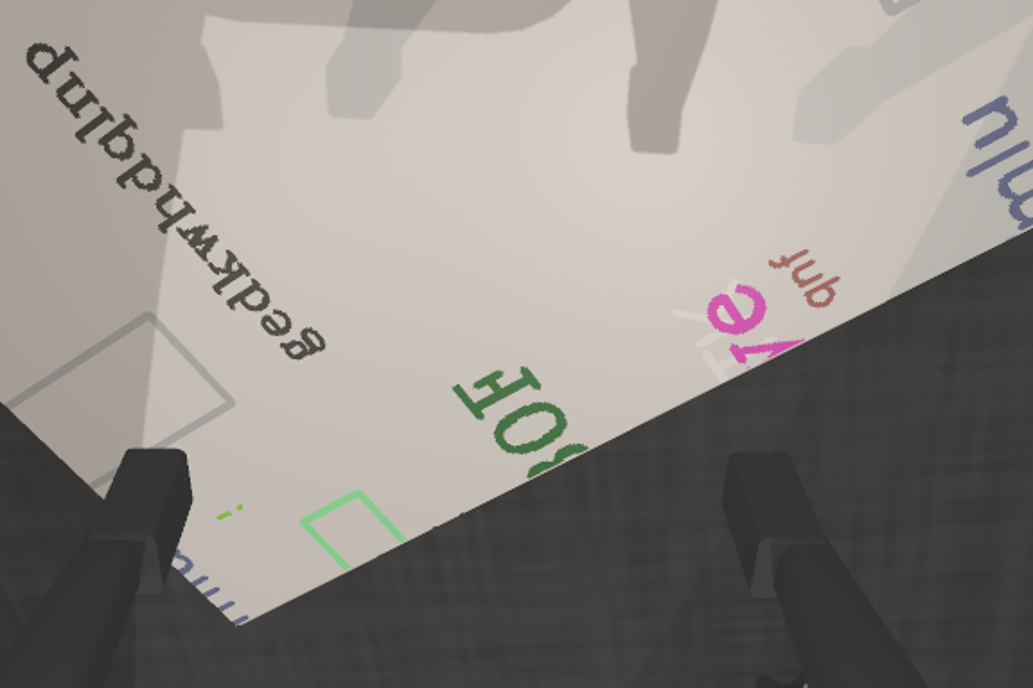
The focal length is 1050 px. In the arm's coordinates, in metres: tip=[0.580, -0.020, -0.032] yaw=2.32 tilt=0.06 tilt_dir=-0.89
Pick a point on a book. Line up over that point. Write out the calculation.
Book: at (446, 148)
Going straight down, the gripper lands at: (481, 247)
Gap right in the image ~ -0.006 m
Gap up in the image ~ 0.017 m
Image right, in the arm's axes = (cos(yaw), sin(yaw)) = (cos(2.32), sin(2.32)) = (-0.681, 0.732)
Image up, in the arm's axes = (-sin(yaw), cos(yaw)) = (-0.732, -0.681)
Move = gap right * image right + gap up * image up = -0.006 * (-0.681, 0.732) + 0.017 * (-0.732, -0.681) = (-0.008, -0.016) m
Target = tip + move = (0.580, -0.020) + (-0.008, -0.016) = (0.572, -0.036) m
Distance to move = sqrt((-0.008)**2 + (-0.016)**2) = 0.018 m
Lined up before the move (within 0.02 m)? 0.018 < 0.02, so yes
